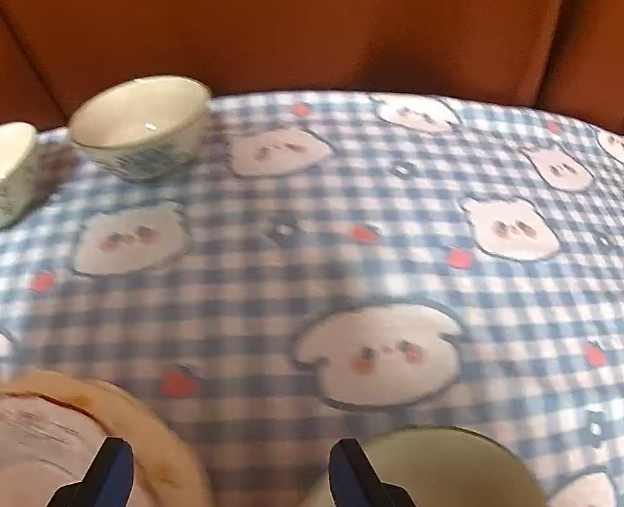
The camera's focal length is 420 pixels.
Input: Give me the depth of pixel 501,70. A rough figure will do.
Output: ~0.45 m
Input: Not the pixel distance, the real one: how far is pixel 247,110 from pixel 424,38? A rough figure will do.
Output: ~0.22 m
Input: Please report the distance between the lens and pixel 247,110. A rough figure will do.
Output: ~0.44 m
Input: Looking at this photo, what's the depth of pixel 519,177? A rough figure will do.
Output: ~0.41 m
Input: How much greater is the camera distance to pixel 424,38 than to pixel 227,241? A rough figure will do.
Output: ~0.11 m
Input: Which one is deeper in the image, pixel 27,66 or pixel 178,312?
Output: pixel 27,66
